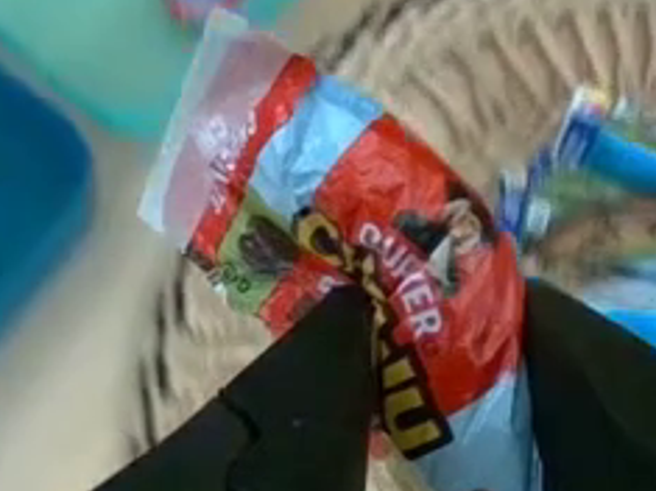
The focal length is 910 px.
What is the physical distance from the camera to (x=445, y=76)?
0.345 metres

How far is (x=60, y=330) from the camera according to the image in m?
0.322

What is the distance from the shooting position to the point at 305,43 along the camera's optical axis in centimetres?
34.9

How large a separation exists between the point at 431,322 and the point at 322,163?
0.024 metres

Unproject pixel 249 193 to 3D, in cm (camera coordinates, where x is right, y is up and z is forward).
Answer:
(-1.0, 0.7, 11.4)

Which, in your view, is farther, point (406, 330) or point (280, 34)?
point (280, 34)

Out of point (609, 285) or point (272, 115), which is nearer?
point (272, 115)

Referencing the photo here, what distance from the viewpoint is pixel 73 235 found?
31.3 centimetres

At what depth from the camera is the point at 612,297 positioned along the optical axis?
0.315m

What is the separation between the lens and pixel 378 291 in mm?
101

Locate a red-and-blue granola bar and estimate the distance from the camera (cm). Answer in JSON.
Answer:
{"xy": [372, 252], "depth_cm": 10.2}

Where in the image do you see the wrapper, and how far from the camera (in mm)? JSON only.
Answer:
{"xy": [406, 336], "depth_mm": 98}

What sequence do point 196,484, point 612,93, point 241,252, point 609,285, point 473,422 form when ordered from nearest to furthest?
point 196,484
point 473,422
point 241,252
point 609,285
point 612,93

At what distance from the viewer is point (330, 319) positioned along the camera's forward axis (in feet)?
0.303

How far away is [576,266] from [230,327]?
0.412ft

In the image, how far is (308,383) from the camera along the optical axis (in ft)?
0.256

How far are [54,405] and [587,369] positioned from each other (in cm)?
26.8

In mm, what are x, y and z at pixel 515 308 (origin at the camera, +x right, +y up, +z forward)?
(20, -7, 100)
